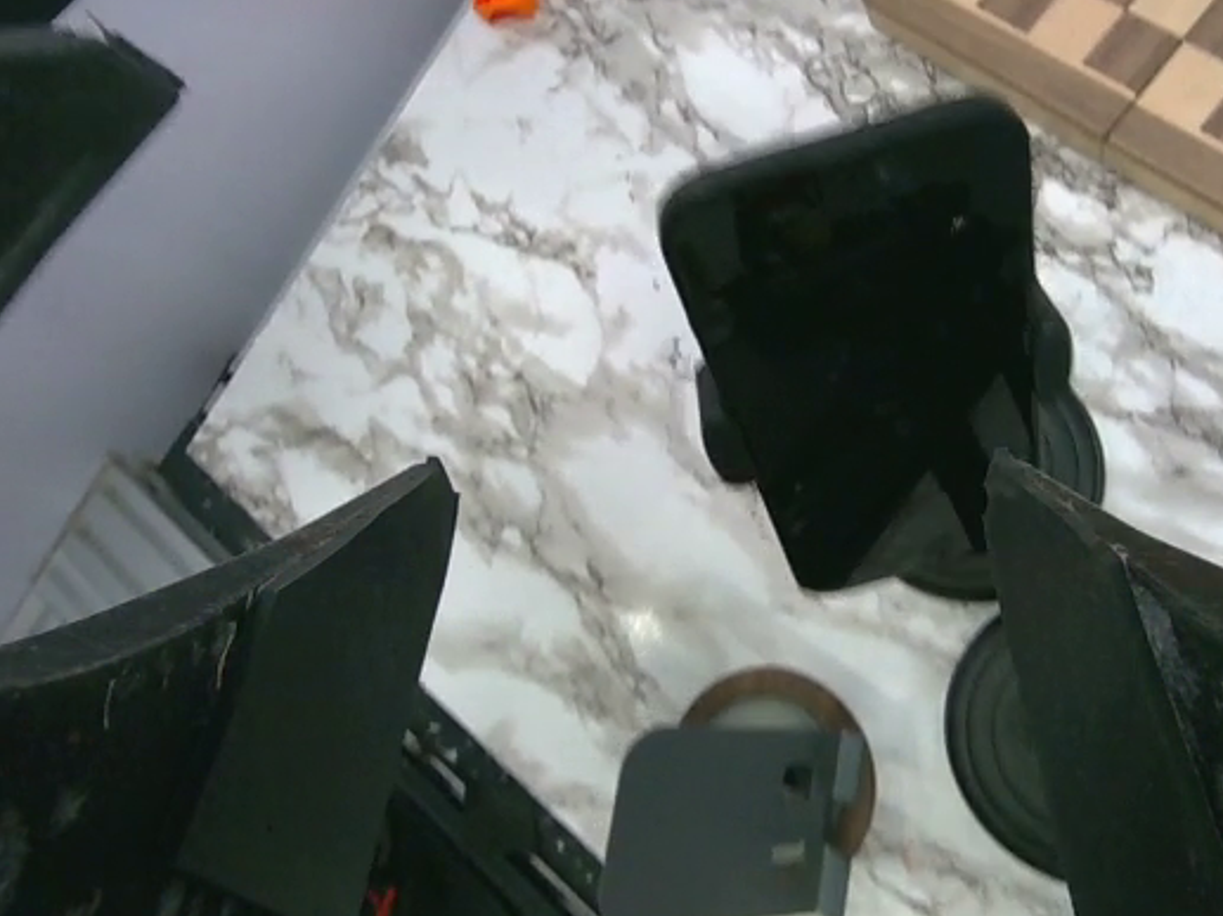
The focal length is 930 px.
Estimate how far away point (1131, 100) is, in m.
0.40
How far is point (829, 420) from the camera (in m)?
0.22
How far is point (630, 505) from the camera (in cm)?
46.0
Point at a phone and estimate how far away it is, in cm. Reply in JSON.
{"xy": [850, 266], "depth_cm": 19.5}
